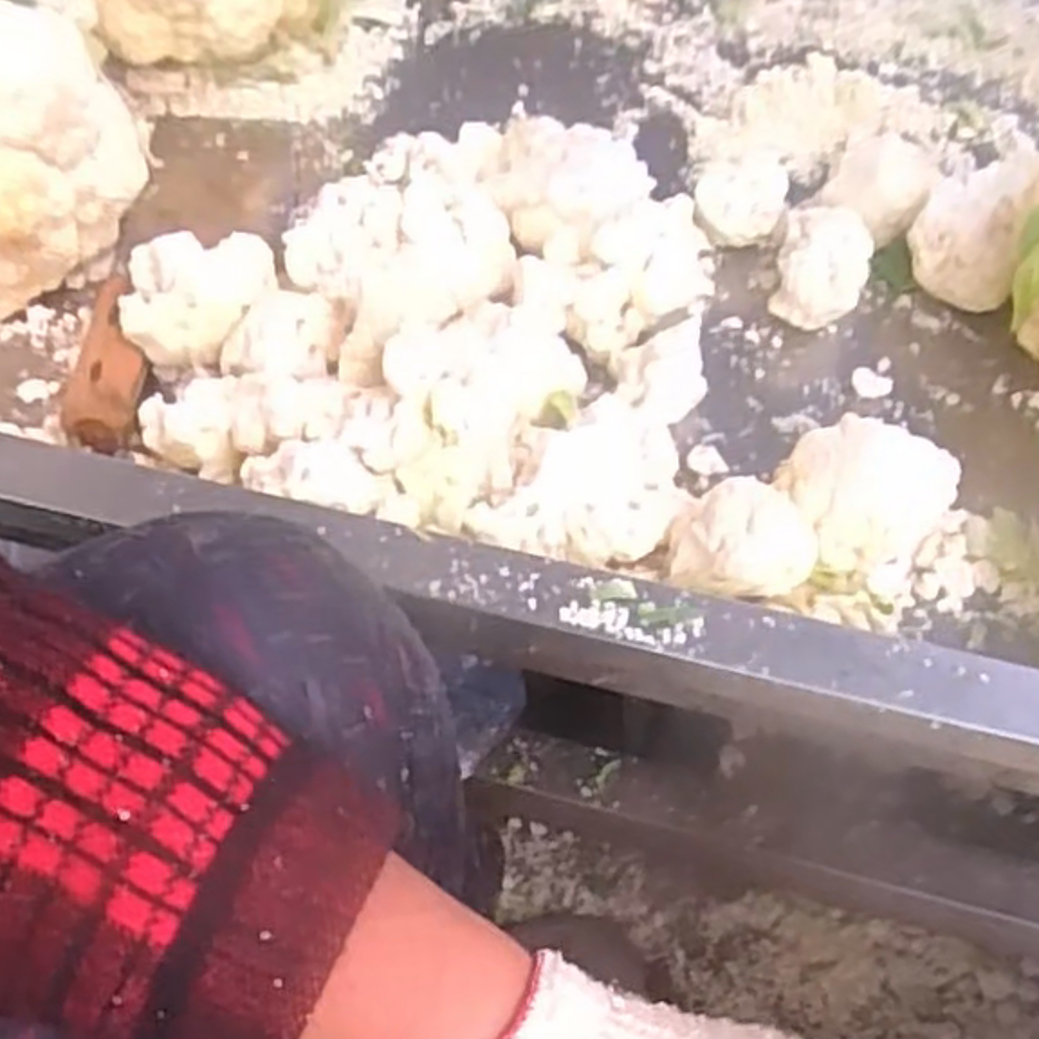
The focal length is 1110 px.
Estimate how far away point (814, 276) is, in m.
0.571
